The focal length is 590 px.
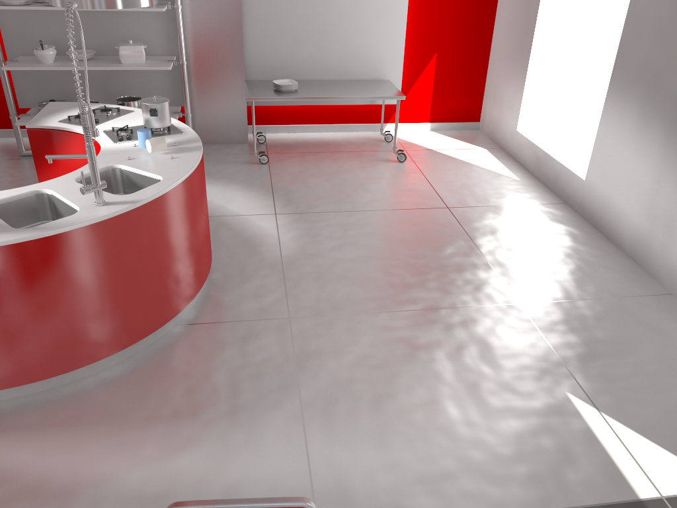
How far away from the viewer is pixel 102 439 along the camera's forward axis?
8.95ft

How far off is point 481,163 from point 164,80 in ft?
11.2

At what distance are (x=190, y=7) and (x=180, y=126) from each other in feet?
7.47

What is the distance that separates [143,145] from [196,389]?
1.53m

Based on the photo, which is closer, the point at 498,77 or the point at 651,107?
the point at 651,107

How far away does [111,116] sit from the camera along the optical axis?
13.7ft

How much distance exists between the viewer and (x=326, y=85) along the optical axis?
6040 mm

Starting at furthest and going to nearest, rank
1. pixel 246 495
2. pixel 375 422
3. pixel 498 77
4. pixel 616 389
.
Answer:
1. pixel 498 77
2. pixel 616 389
3. pixel 375 422
4. pixel 246 495

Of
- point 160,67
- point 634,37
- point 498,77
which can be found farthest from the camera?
point 498,77

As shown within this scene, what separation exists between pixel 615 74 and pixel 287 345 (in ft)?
10.7

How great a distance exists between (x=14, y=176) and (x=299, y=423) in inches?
163

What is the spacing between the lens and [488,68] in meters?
6.82

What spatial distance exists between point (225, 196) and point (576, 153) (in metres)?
3.32

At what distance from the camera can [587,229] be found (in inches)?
190

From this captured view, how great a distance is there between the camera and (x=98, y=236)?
2.80 metres

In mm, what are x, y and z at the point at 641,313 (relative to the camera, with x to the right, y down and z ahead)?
(1953, 381, 3778)

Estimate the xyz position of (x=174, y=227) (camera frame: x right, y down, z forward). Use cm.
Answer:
(-90, -15, 324)

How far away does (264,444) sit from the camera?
108 inches

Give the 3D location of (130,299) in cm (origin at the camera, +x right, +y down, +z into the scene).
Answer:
(-109, 24, 308)

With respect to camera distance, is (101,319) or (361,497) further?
(101,319)

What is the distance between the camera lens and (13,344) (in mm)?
2776

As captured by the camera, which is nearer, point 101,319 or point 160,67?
point 101,319

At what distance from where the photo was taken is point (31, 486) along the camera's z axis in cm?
249
